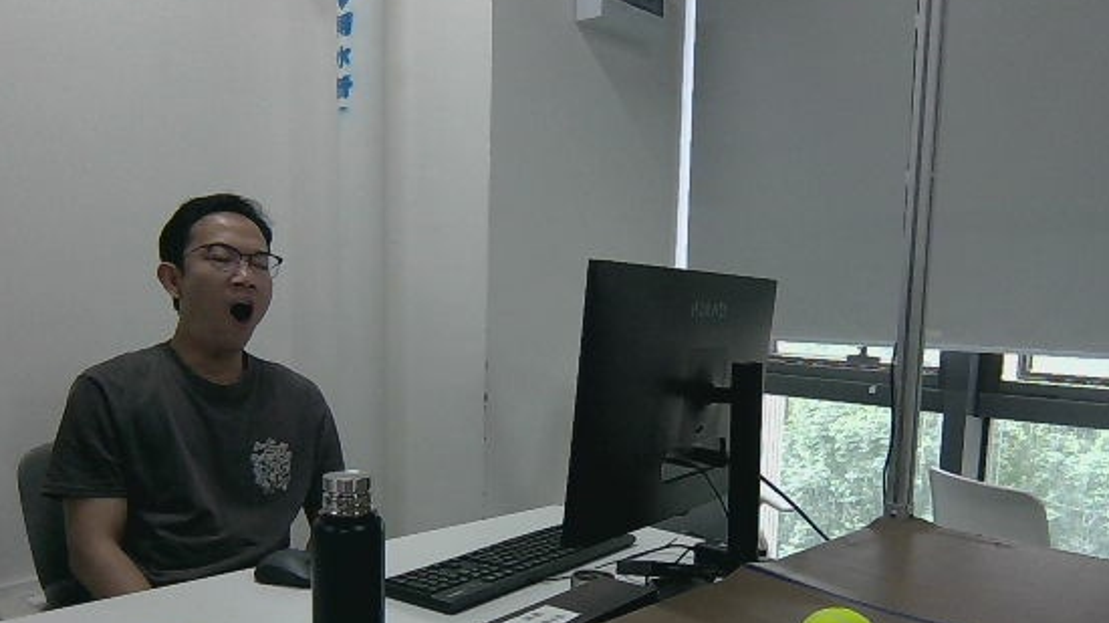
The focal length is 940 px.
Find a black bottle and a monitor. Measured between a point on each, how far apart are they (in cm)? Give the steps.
Black bottle: at (347, 527), depth ≈ 91.0 cm
Monitor: at (674, 351), depth ≈ 114.5 cm
Difference in the image plane ≈ 38.0 cm
Depth difference = 114.5 − 91.0 = 23.5 cm
Total distance = √(difference in the image plane² + depth difference²) = √(38.0² + 23.5²) = 44.7 cm
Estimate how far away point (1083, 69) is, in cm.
214.8
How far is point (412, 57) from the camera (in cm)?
252.5
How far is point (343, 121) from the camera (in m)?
2.622
